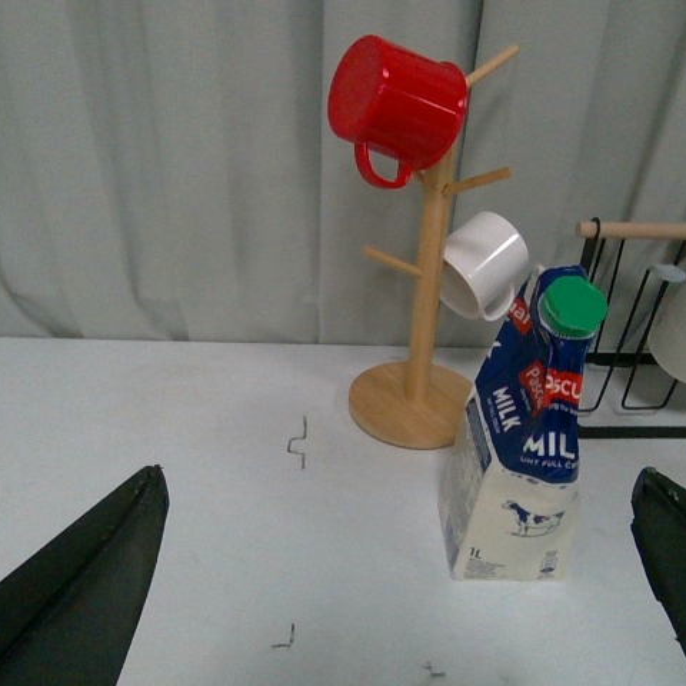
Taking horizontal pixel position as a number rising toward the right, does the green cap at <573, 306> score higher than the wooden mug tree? yes
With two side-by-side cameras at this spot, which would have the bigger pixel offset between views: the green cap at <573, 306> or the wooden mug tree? the green cap
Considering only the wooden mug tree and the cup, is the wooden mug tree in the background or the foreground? the background
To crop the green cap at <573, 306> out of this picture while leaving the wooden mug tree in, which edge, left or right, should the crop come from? right
